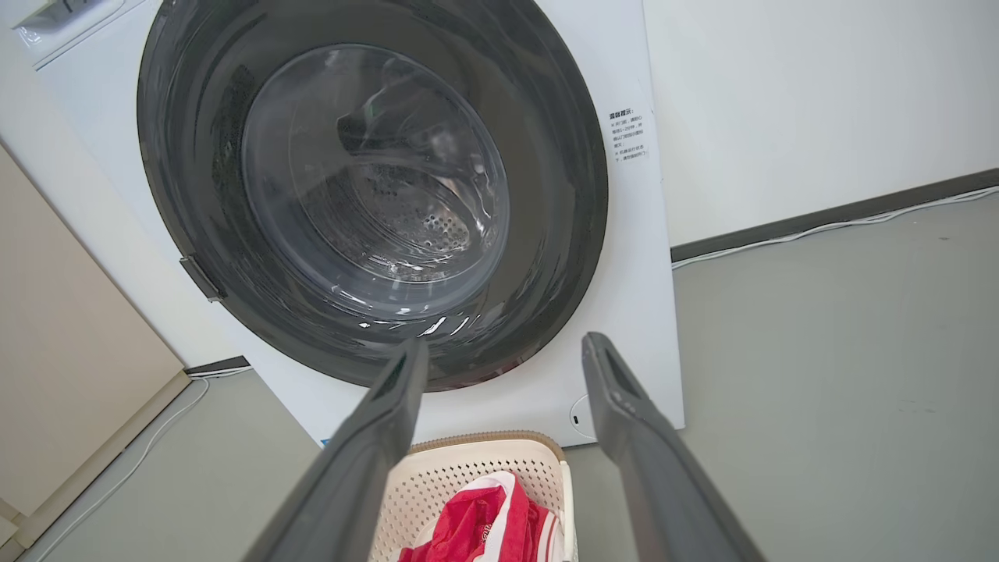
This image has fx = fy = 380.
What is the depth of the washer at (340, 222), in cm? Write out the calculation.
True size ≈ 57.8 cm
Endpoints: (143, 222), (665, 222)
Size in pixels = 665 - 143 = 522 px
Distance = focal length · true size / size in pixels = 380 · 57.8 / 522 = 42.1 cm
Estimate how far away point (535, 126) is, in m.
0.34
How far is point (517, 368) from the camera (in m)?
0.52
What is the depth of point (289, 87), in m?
0.38
